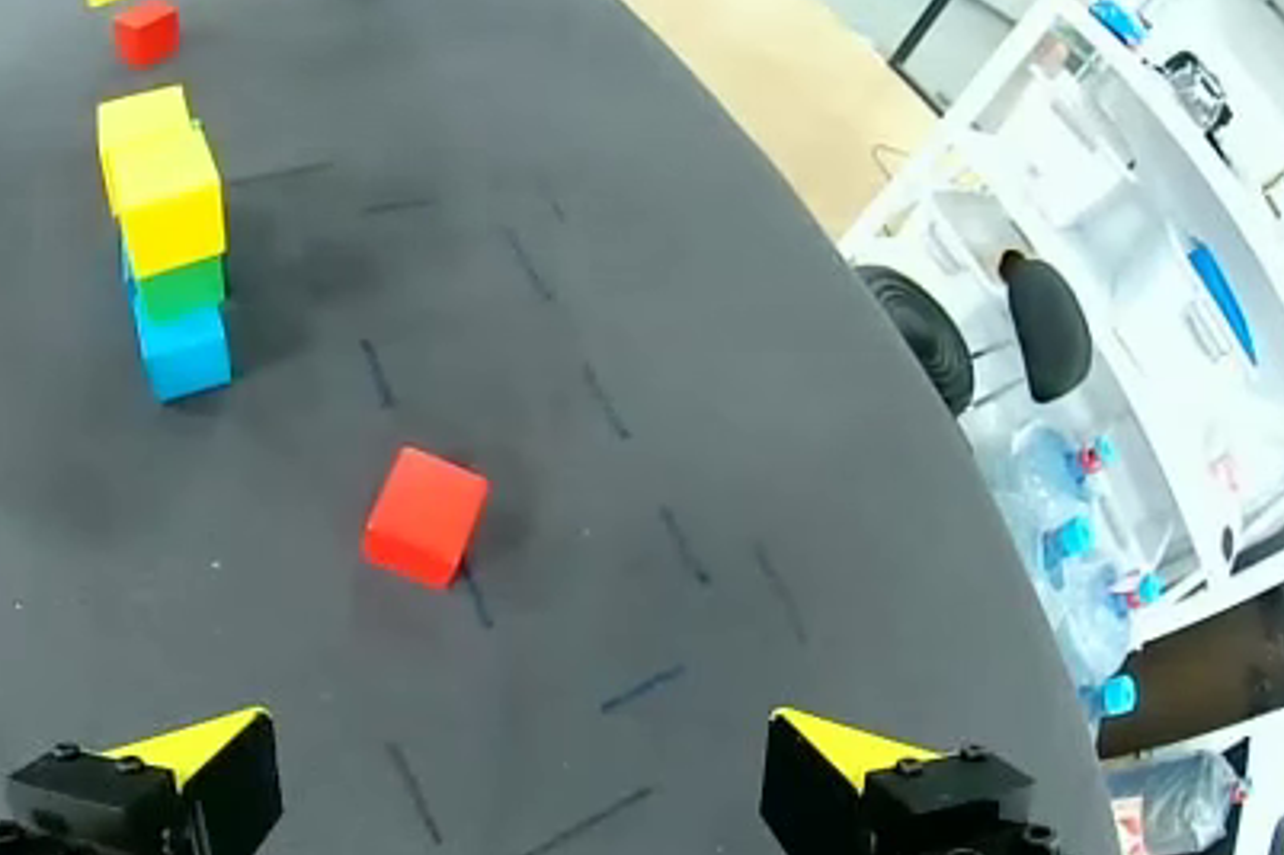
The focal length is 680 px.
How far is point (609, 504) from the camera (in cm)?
25.6
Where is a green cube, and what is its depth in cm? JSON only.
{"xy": [187, 289], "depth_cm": 18.7}
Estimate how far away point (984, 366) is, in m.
1.019
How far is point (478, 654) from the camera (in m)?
0.219
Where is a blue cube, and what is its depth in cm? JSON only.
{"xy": [187, 360], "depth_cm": 20.8}
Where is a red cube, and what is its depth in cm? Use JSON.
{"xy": [421, 523], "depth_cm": 20.2}
